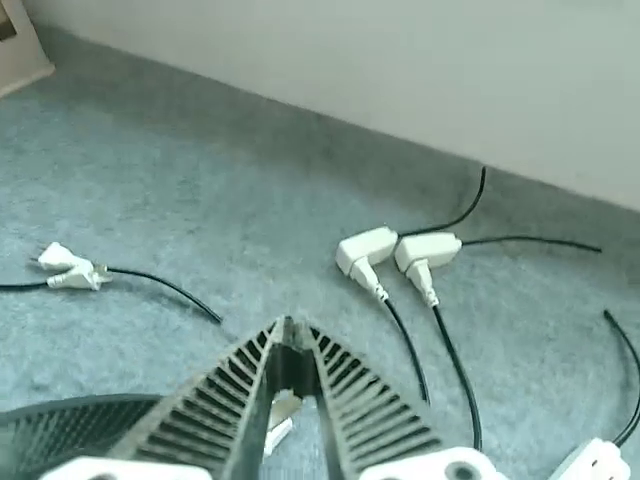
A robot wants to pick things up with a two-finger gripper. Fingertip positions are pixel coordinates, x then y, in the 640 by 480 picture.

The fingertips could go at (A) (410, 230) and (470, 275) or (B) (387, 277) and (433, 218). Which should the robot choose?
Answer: A

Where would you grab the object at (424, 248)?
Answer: [[397, 285], [469, 250]]

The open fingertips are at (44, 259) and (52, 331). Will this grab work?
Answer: No

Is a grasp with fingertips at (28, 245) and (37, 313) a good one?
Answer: No

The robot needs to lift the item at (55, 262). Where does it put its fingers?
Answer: [[46, 300], [100, 255]]

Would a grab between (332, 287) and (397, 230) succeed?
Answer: Yes

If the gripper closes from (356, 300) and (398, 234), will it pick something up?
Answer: Yes

